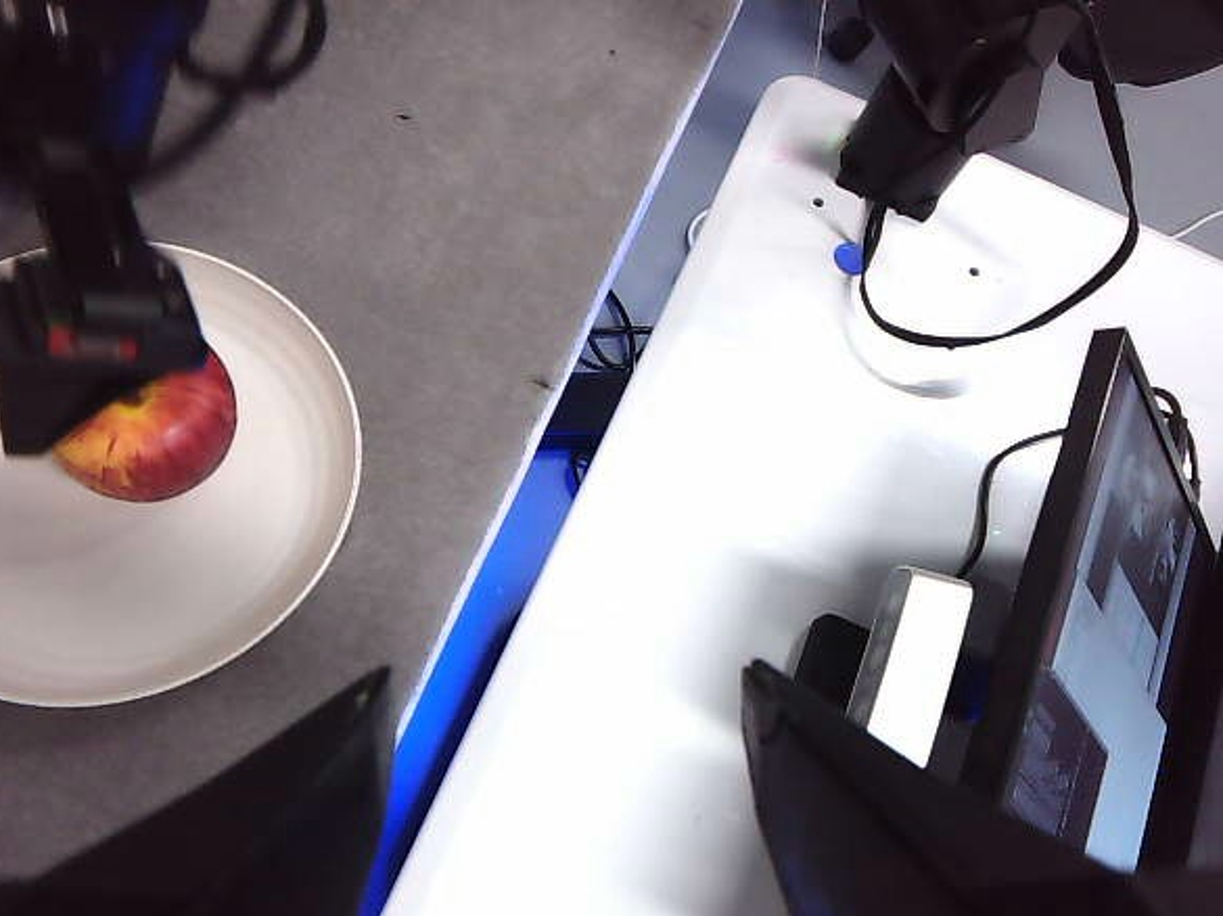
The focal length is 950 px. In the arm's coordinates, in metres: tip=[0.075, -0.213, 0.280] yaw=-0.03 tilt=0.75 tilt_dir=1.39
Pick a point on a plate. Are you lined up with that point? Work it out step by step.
Plate: at (40, 590)
Going straight down, the gripper lands at: (477, 818)
Error right in the picture ≈ -0.176 m
Error up in the picture ≈ 0.085 m
Picture right, in the arm's axes = (cos(yaw), sin(yaw)) = (cos(-0.03), sin(-0.03)) = (1.000, -0.030)
Picture up, in the arm's axes = (-sin(yaw), cos(yaw)) = (0.030, 1.000)
Move = error right × picture right + error up × picture up = -0.176 × (1.000, -0.030) + 0.085 × (0.030, 1.000) = (-0.173, 0.090) m
Goal = tip + move = (0.075, -0.213) + (-0.173, 0.090) = (-0.098, -0.123) m
Distance to move = √((-0.173)² + 0.090²) = 0.195 m
Lined up (within 0.02 m)? 0.195 ≥ 0.02, so no
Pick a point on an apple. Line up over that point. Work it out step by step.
Apple: at (157, 440)
Going straight down, the gripper lands at: (477, 818)
Error right in the picture ≈ -0.128 m
Error up in the picture ≈ 0.134 m
Picture right, in the arm's axes = (cos(yaw), sin(yaw)) = (cos(-0.03), sin(-0.03)) = (1.000, -0.030)
Picture up, in the arm's axes = (-sin(yaw), cos(yaw)) = (0.030, 1.000)
Move = error right × picture right + error up × picture up = -0.128 × (1.000, -0.030) + 0.134 × (0.030, 1.000) = (-0.124, 0.138) m
Goal = tip + move = (0.075, -0.213) + (-0.124, 0.138) = (-0.049, -0.075) m
Distance to move = √((-0.124)² + 0.138²) = 0.186 m
Lined up to begin with (within 0.02 m)? 0.186 ≥ 0.02, so no
